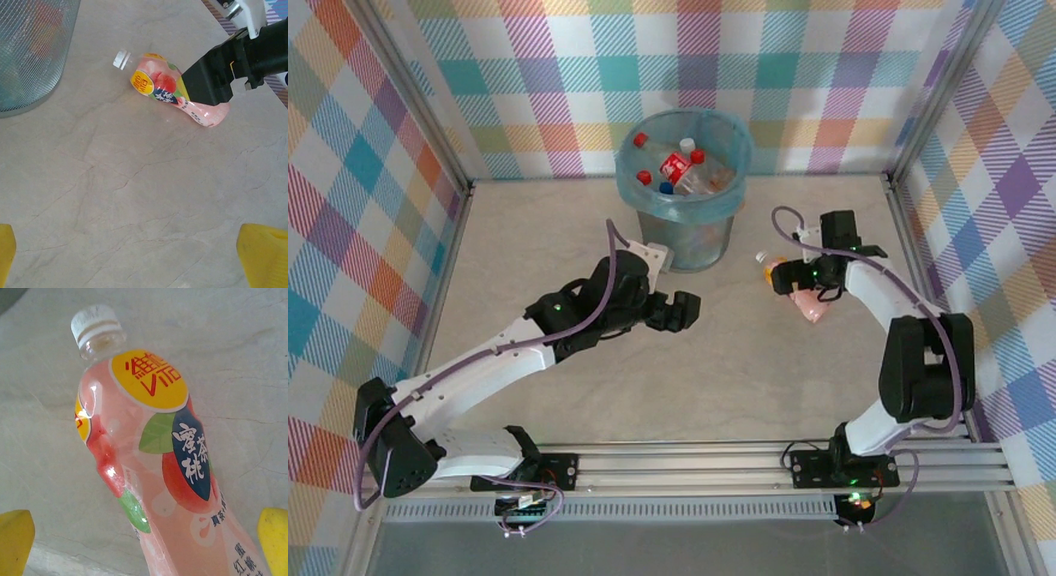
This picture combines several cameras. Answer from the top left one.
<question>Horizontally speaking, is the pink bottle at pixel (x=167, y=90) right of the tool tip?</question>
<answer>Yes.</answer>
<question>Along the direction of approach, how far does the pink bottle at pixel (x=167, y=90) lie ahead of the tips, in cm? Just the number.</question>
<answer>31.1</answer>
